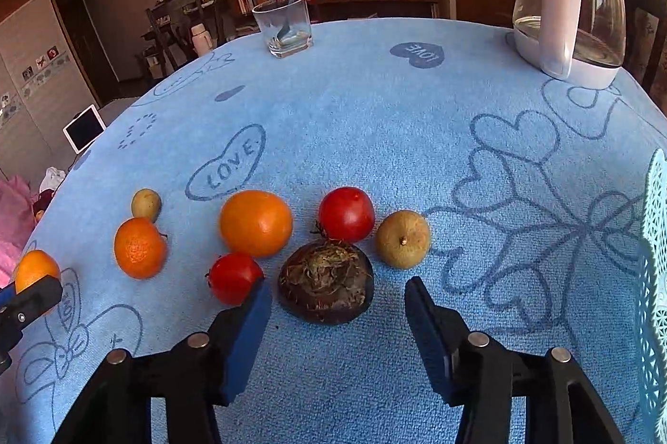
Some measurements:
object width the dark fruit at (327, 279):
1.7 in
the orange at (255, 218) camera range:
5.6 in
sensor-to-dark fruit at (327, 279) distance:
4.8 in
